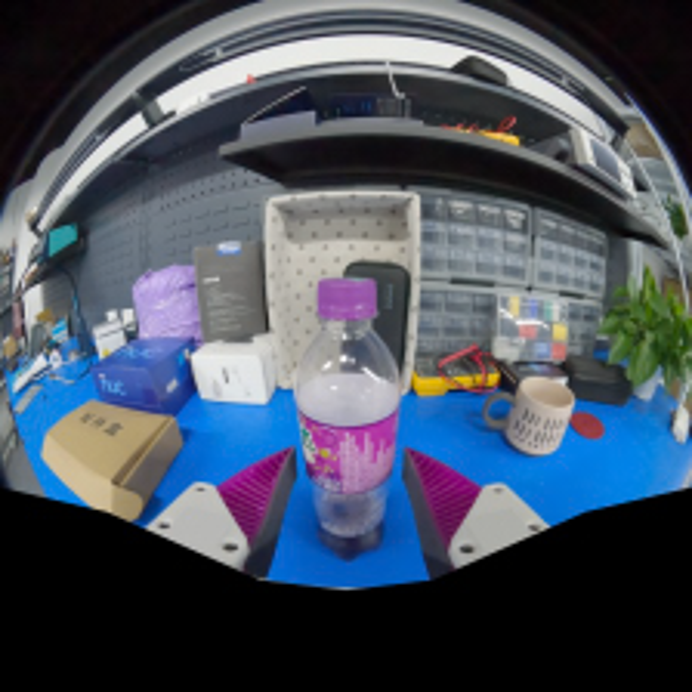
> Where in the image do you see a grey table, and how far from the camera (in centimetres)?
This image doesn't seem to have a grey table in it.
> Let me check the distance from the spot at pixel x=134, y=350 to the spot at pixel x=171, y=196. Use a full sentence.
Taking depth into account, the spot at pixel x=134, y=350 and the spot at pixel x=171, y=196 are 55.5 centimeters apart.
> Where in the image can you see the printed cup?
x=542, y=412
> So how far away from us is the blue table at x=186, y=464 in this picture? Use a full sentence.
As far as I can tell, the blue table at x=186, y=464 is 30.0 centimeters from the camera.
